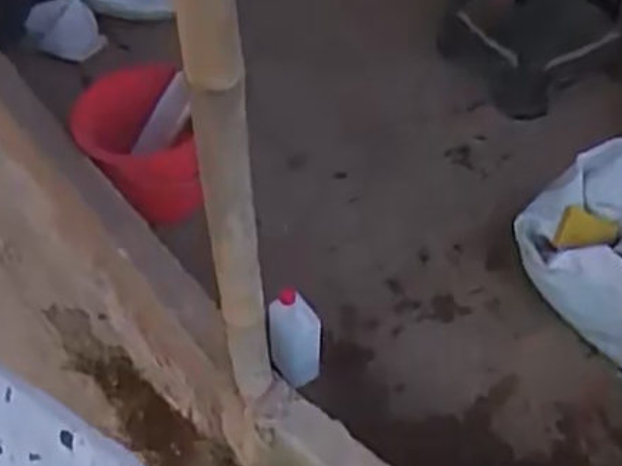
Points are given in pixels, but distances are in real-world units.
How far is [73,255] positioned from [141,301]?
0.827 ft

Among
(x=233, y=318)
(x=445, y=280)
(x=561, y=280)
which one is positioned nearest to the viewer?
(x=233, y=318)

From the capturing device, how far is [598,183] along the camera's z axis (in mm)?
1790

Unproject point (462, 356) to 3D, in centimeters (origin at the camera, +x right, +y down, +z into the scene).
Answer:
(30.4, 25.0, 176.4)

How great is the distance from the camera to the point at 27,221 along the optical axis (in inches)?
76.20

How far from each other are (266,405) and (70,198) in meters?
0.696

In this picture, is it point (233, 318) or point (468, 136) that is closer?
point (233, 318)

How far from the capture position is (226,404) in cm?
157.8

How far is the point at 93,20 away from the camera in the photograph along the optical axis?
2.222 metres

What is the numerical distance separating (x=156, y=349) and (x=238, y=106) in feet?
2.652

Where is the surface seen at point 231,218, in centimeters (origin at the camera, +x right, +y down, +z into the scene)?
(-10.2, -1.6, 115.2)

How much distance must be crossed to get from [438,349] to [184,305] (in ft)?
1.705

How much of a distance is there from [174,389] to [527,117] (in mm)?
1108

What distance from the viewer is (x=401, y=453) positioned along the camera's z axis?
1637mm

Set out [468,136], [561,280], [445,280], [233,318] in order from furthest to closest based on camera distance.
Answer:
1. [468,136]
2. [445,280]
3. [561,280]
4. [233,318]

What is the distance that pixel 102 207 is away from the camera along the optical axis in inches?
71.55

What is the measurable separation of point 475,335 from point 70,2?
123.2cm

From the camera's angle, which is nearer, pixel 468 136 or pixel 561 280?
pixel 561 280

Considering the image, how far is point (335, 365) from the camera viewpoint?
5.613 feet

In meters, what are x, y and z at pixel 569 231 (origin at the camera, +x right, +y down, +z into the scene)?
(0.509, 0.001, 1.768)

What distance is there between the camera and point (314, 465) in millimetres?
1424

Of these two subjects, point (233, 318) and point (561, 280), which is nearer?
point (233, 318)

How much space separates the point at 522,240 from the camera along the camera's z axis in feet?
5.843
